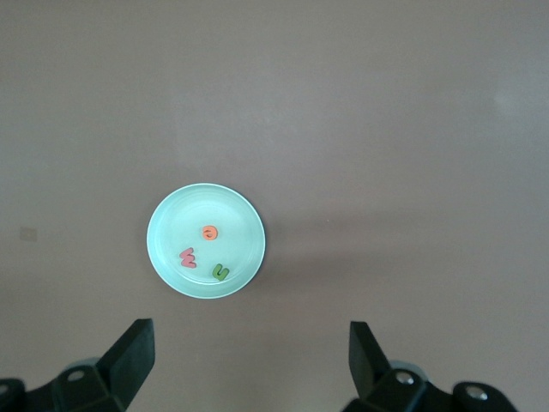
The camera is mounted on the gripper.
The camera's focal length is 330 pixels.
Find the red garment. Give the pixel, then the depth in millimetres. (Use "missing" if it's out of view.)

missing

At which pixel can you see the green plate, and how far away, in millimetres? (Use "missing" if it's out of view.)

(168, 258), 579 mm

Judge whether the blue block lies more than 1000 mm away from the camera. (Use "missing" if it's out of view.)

missing

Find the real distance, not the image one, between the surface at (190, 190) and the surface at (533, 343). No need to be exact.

668 mm

